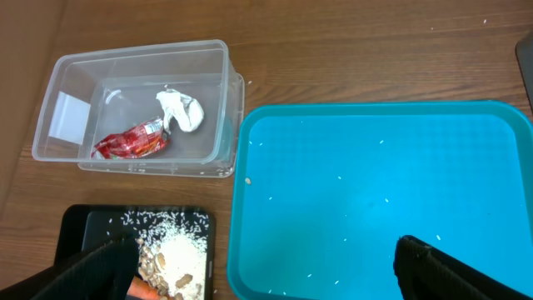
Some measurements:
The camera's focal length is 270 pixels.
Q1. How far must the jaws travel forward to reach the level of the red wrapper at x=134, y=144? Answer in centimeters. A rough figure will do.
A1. 36

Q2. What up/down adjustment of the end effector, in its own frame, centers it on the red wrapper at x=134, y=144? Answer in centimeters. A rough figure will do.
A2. down by 13

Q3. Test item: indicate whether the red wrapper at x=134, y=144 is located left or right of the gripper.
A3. left

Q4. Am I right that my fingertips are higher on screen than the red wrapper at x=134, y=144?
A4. no

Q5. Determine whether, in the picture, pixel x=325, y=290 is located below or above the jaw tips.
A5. below

